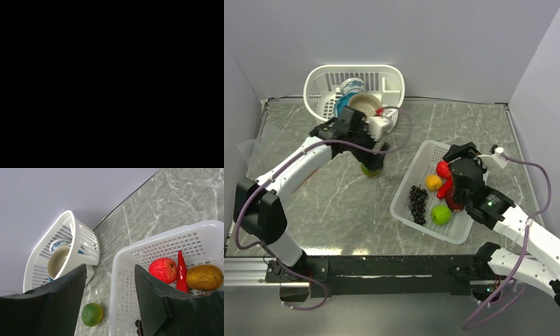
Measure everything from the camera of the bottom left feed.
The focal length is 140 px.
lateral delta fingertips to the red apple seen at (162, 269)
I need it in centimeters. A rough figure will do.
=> Best guess: 12 centimeters to the right.
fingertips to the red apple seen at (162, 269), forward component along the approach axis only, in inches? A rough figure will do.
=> Roughly 4 inches ahead of the tips.
